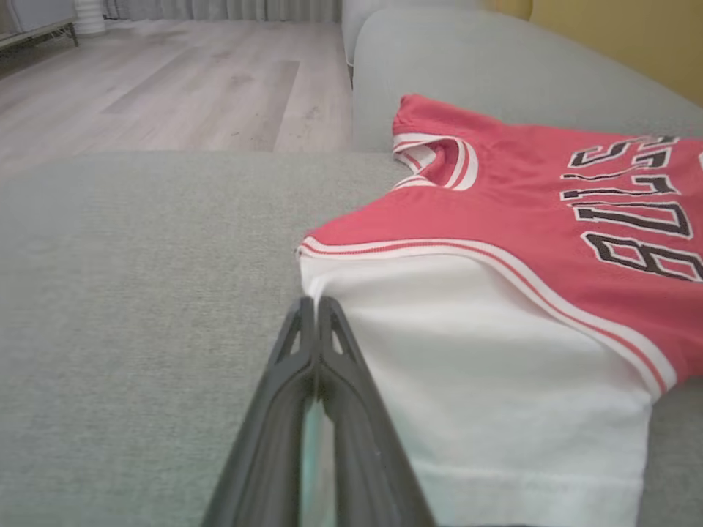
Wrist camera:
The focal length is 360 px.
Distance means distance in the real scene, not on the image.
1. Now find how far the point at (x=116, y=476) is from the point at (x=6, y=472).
41 mm
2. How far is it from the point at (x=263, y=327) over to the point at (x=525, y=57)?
740 mm
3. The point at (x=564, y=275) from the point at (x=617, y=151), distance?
185 mm
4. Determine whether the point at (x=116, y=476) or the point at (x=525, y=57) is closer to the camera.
the point at (x=116, y=476)
